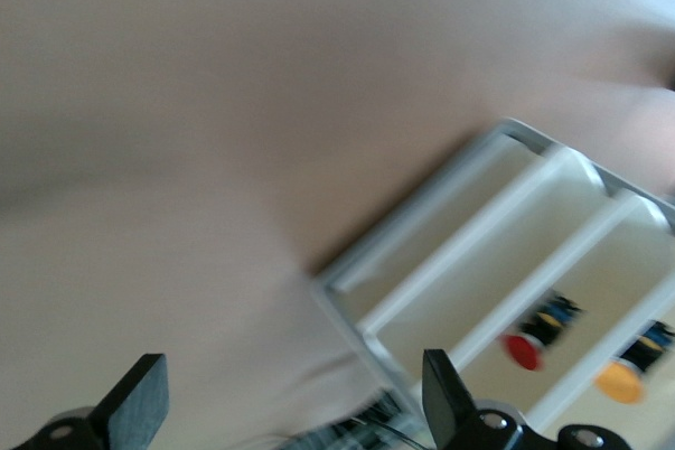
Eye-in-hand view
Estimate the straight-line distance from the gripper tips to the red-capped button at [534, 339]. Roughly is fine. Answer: 13 in
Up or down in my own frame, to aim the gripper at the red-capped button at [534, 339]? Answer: down
